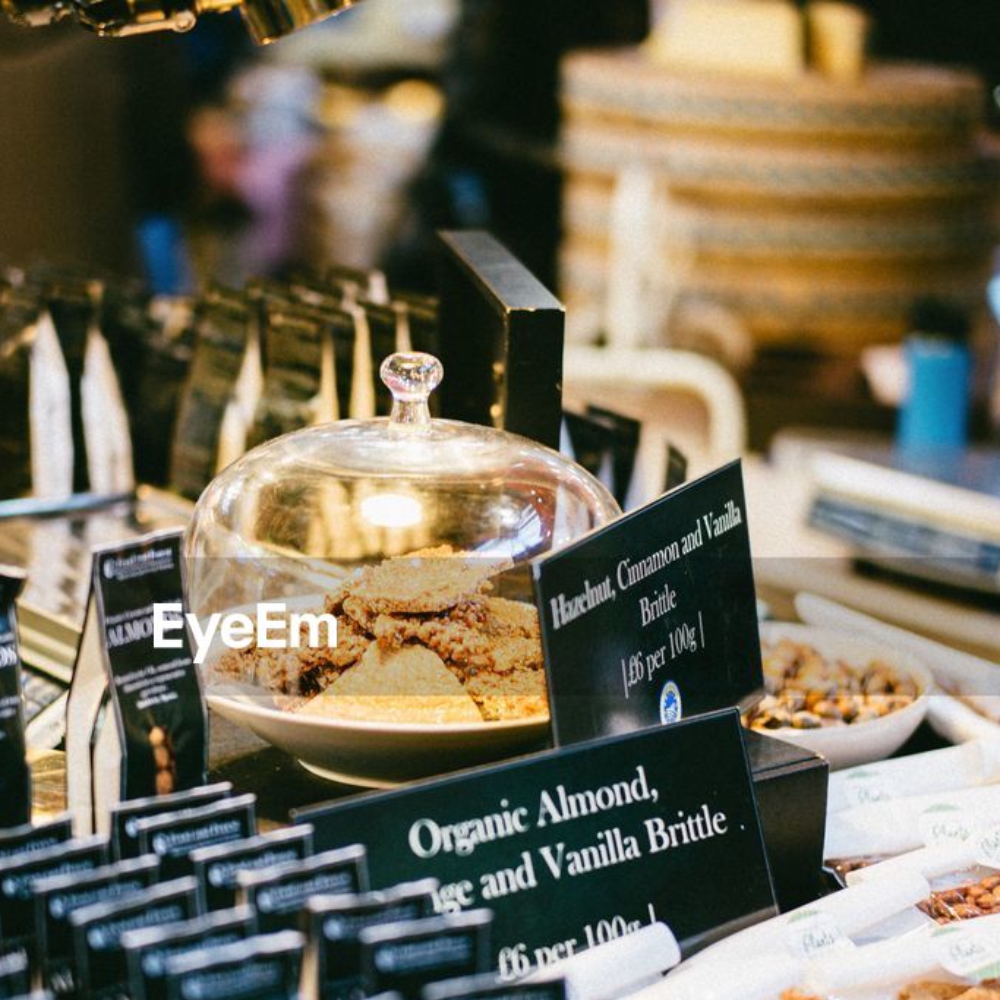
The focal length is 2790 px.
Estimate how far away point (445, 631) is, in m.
1.834
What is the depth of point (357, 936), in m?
1.461
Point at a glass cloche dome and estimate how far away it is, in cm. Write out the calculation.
Pixel: (387, 584)
Opposite edges: (259, 731), (514, 435)
Apparent span = sqrt((514 - 259)^2 + (731 - 435)^2) = 391 px
True span ≈ 26.6 cm
Depth = focal length * true span / apparent span = 2790 * 26.6 / 391 = 189.8 cm
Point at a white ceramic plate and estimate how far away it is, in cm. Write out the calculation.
Pixel: (368, 738)
Opposite edges: (210, 702), (543, 747)
Apparent span = sqrt((543 - 210)^2 + (747 - 702)^2) = 336 px
True span ≈ 21.6 cm
Depth = focal length * true span / apparent span = 2790 * 21.6 / 336 = 179.4 cm
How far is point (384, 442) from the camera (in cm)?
193.5
